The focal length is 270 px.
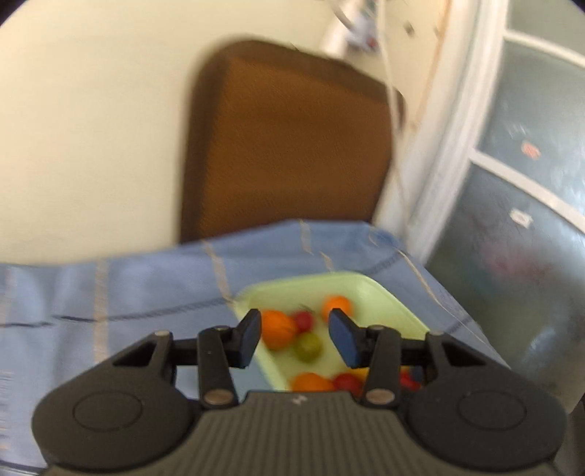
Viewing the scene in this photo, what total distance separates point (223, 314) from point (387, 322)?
18.6cm

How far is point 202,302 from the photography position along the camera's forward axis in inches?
11.75

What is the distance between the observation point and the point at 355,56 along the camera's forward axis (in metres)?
0.31

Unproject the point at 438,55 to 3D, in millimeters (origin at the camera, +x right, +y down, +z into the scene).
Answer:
(295, -380, 405)

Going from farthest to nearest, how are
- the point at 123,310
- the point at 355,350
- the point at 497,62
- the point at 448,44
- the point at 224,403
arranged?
the point at 448,44 → the point at 497,62 → the point at 123,310 → the point at 355,350 → the point at 224,403

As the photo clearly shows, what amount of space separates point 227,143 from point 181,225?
123 millimetres

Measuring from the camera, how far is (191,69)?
255 mm

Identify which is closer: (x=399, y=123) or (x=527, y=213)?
(x=527, y=213)

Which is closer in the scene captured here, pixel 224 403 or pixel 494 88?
pixel 224 403

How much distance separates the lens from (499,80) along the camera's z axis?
331mm

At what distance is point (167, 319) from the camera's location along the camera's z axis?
0.26m

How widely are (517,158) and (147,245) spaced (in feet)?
1.98

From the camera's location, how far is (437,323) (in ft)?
1.13

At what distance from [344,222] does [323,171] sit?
124 mm

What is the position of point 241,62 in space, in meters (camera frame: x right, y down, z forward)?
(-0.058, -0.196, 0.256)

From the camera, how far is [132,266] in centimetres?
30.9

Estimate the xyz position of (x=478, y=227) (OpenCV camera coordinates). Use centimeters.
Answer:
(34.4, -2.3, 41.9)

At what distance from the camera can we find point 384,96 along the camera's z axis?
0.38m

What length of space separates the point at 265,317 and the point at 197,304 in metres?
0.09

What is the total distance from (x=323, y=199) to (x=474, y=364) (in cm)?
39.3

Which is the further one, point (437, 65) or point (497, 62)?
point (437, 65)

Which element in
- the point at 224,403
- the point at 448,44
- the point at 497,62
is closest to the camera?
the point at 224,403

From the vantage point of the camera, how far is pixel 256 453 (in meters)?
0.04
